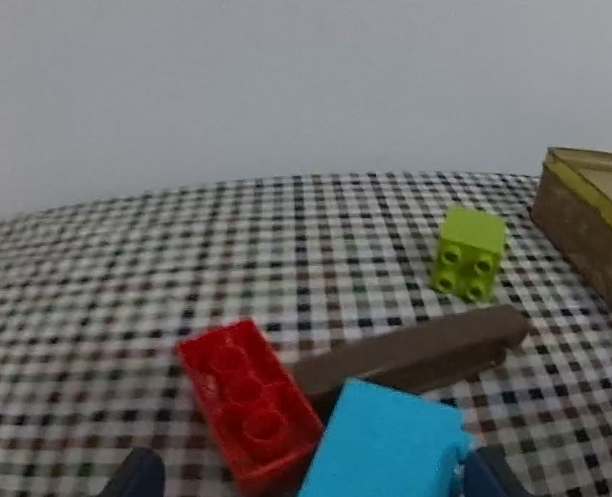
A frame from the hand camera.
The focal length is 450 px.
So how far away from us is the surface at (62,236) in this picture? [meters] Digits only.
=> 0.275
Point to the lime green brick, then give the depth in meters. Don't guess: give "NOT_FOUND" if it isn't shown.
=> (470,254), 0.195 metres
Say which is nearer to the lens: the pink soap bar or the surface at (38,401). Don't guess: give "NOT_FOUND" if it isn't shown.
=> NOT_FOUND
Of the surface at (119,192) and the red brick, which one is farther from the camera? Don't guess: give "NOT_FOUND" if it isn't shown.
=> surface at (119,192)
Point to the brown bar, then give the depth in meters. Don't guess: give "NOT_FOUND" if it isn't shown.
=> (414,351), 0.150 metres
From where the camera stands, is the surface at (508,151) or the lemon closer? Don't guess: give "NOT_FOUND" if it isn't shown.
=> NOT_FOUND
